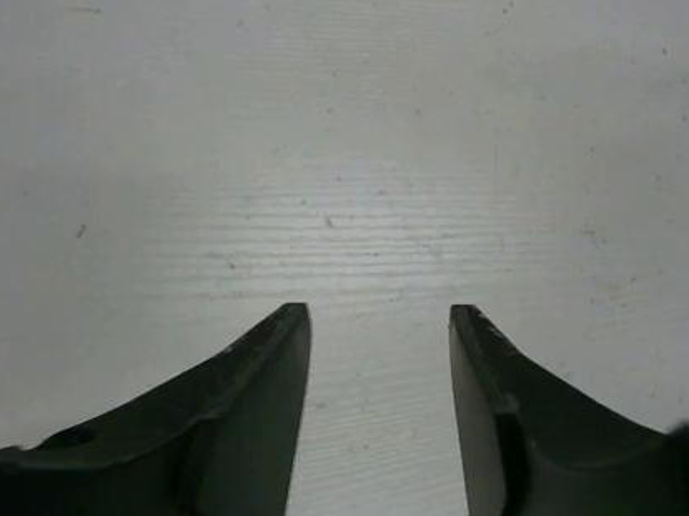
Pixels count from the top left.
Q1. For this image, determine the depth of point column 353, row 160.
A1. Around 278 mm.

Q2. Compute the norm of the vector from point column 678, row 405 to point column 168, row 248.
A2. 249 mm

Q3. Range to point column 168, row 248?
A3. It's about 250 mm away.

